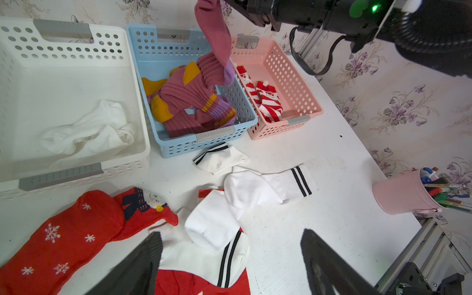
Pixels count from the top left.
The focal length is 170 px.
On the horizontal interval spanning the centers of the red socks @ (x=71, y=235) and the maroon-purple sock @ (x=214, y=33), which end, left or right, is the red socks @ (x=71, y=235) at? left
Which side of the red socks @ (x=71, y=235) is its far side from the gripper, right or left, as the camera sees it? left
